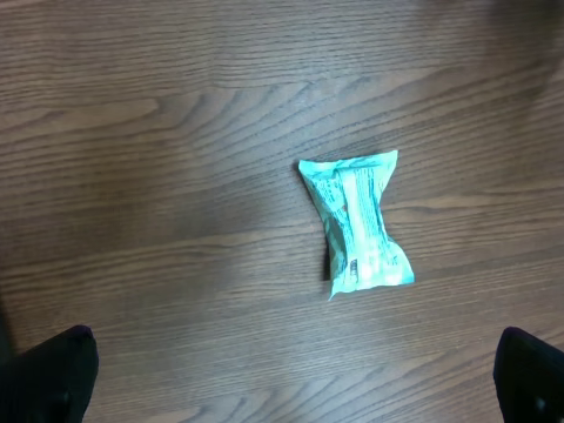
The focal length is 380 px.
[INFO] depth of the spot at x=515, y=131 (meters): 0.367
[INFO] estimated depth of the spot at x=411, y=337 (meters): 0.386
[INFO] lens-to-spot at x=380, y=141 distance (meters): 0.351
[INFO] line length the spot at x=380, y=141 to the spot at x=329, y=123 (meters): 0.051
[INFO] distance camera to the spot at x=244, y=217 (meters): 0.346
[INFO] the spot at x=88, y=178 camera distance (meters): 0.324
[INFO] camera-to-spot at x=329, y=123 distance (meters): 0.343
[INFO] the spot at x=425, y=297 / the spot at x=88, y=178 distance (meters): 0.334
